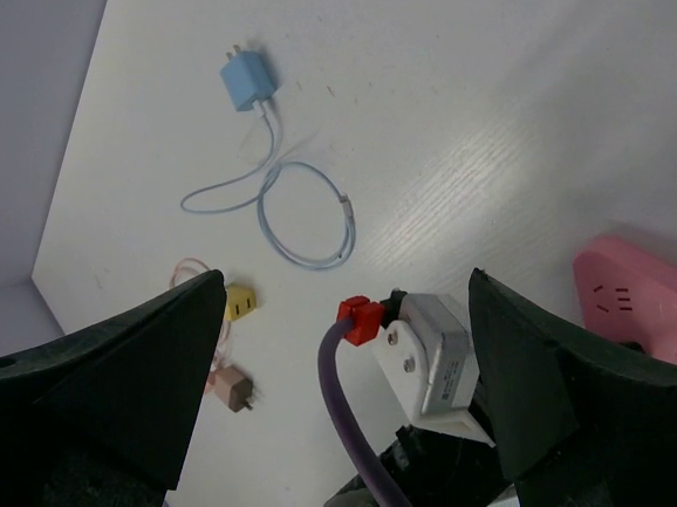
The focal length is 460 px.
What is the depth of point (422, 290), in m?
0.412
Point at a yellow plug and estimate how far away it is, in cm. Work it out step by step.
Position in the image: (240, 296)
Opposite edges: (240, 318), (241, 286)
Apparent size = √((241 - 240)² + (318 - 286)²) = 32 px
Actual size ≈ 3.7 cm
Depth = focal length × actual size / apparent size = 460 × 3.7 / 32 = 53.2 cm
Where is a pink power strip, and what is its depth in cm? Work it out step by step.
Position in the image: (638, 299)
Opposite edges: (638, 342), (675, 268)
Apparent size = √((675 - 638)² + (342 - 268)²) = 83 px
Actual size ≈ 5.2 cm
Depth = focal length × actual size / apparent size = 460 × 5.2 / 83 = 28.8 cm
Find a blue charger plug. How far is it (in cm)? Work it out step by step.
Position in the image: (246, 76)
Opposite edges: (234, 52), (257, 100)
Apparent size = √((257 - 234)² + (100 - 52)²) = 53 px
Actual size ≈ 4.9 cm
Depth = focal length × actual size / apparent size = 460 × 4.9 / 53 = 42.5 cm
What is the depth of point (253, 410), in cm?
61.5
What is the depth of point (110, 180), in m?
0.670
